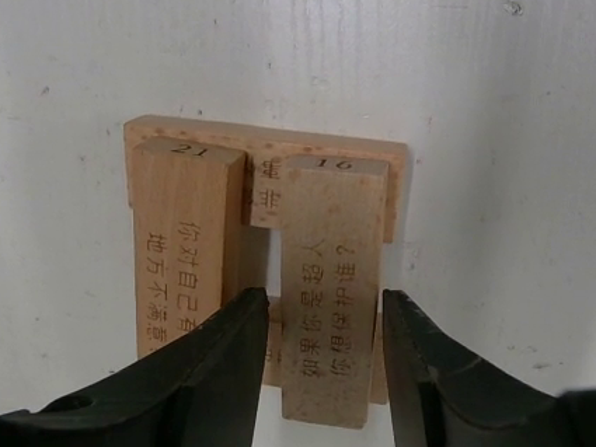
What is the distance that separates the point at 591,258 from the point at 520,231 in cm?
2.1

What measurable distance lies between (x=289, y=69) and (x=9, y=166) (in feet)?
0.312

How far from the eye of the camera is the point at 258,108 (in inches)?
6.04

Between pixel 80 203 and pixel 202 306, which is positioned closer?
pixel 202 306

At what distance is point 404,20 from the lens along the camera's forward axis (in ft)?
0.449

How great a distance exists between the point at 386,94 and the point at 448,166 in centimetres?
2.6

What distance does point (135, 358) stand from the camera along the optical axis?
19.5 centimetres

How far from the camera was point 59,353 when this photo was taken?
0.202 m

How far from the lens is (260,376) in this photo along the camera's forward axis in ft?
0.464

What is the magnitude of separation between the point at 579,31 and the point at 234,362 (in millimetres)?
112

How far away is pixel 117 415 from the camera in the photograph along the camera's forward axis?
0.069m

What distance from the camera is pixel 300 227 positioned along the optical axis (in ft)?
0.434

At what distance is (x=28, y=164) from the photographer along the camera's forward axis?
176 millimetres

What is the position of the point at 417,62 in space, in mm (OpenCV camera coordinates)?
(31, -41, 140)

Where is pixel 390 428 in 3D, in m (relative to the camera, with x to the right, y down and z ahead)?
(0.032, 0.070, 0.183)

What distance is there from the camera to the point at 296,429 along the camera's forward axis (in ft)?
0.628

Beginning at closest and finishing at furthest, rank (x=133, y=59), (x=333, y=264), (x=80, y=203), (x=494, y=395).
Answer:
(x=494, y=395) < (x=333, y=264) < (x=133, y=59) < (x=80, y=203)

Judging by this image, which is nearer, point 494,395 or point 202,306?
point 494,395

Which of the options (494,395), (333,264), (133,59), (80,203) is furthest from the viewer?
(80,203)

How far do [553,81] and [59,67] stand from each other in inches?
5.30

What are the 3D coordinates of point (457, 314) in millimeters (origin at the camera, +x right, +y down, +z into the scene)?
(48, 28, 162)

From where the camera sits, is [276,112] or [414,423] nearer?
[414,423]

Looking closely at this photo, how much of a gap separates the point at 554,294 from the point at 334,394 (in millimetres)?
70
